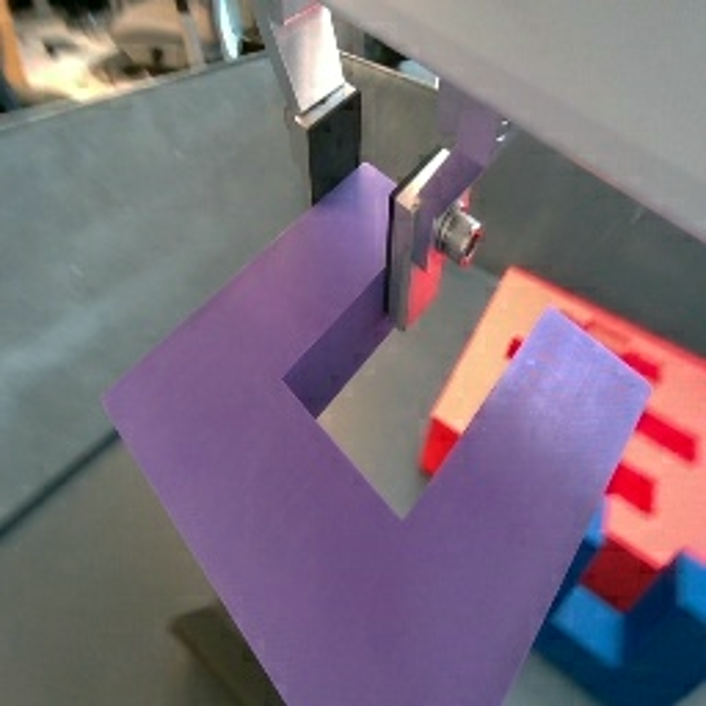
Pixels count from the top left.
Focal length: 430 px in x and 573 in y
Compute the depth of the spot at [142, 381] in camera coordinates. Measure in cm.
11.7 cm
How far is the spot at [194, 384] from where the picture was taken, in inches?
4.6 in
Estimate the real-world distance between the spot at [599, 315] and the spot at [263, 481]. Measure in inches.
18.8 in
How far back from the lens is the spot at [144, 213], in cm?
41.4 cm
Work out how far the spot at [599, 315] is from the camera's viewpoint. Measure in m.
0.472 m
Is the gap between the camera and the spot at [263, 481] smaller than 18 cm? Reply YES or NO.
YES
